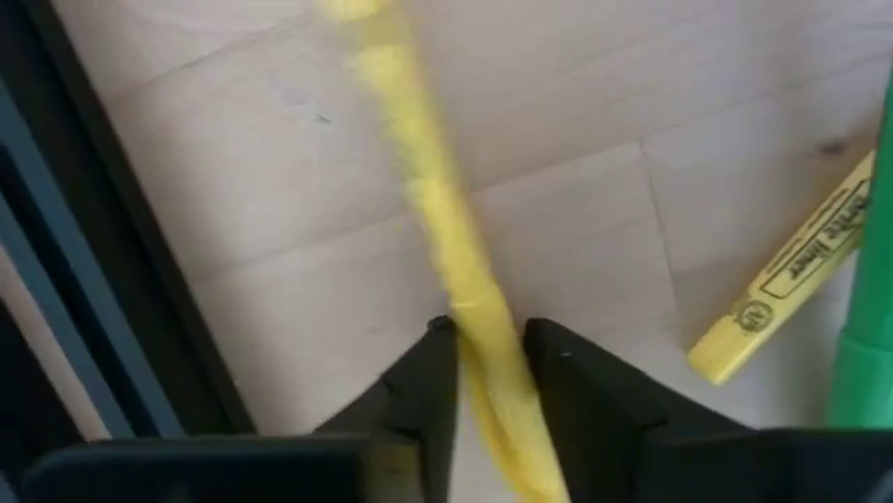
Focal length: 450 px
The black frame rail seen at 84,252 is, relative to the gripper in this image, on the left.
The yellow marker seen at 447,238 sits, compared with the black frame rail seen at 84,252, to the right in the photo.
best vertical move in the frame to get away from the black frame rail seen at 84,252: down
